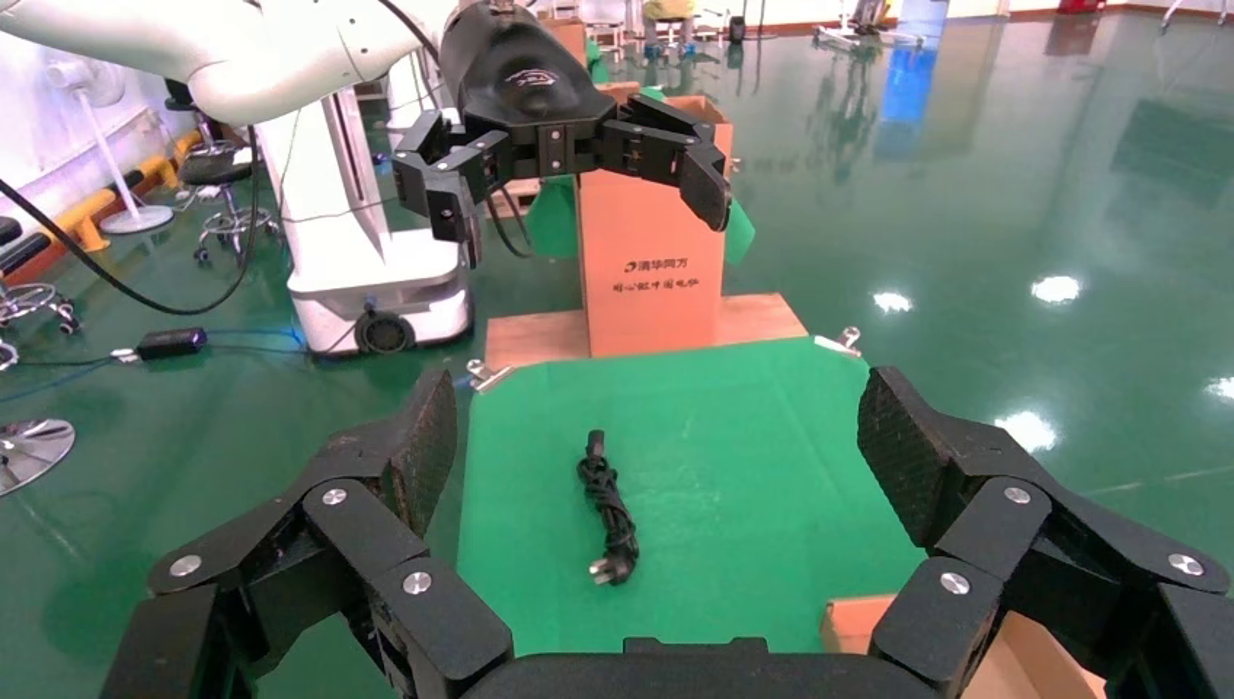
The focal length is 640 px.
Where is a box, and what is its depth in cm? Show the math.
Location: (649, 248)
Edges: (582, 264), (723, 257)
Size in the image = √((723 - 582)² + (264 - 257)²) = 141 px
True size ≈ 41.2 cm
Depth = focal length · true size / size in the image = 640 · 41.2 / 141 = 187.0 cm
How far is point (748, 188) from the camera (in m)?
3.207
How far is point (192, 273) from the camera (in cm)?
301.2
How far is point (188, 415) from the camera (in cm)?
213.5
